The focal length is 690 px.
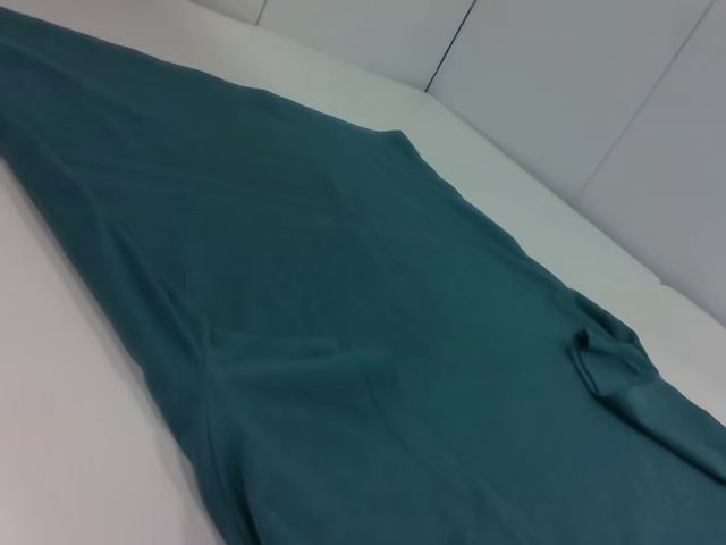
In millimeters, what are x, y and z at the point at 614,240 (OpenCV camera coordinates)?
(387, -56, 1043)

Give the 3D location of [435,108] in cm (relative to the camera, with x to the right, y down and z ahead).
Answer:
(14.0, -30.0, 123.0)

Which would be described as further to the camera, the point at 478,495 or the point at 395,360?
the point at 395,360

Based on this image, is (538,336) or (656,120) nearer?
(538,336)

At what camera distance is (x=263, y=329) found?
1.229ft

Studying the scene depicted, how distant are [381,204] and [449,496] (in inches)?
14.01

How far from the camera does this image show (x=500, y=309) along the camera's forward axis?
56.7 centimetres

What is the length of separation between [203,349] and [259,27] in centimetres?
84.3

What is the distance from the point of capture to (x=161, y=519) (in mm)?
252

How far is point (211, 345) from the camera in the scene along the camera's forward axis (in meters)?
0.339

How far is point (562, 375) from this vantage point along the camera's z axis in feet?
1.688

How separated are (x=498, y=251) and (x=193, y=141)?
1.041ft

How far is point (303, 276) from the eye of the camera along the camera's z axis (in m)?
0.449

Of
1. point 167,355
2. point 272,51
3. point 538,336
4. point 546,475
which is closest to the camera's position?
point 167,355

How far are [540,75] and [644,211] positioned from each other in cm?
30.5

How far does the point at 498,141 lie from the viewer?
1214 mm

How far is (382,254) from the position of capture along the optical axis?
54.5 cm

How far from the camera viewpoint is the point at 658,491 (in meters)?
0.439

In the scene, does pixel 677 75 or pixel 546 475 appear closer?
pixel 546 475

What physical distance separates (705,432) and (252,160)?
0.415m

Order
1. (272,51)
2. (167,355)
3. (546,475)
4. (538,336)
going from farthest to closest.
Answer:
(272,51), (538,336), (546,475), (167,355)

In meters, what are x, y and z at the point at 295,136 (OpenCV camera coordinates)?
(-0.060, -0.140, 0.690)

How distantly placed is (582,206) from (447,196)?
40.7 centimetres
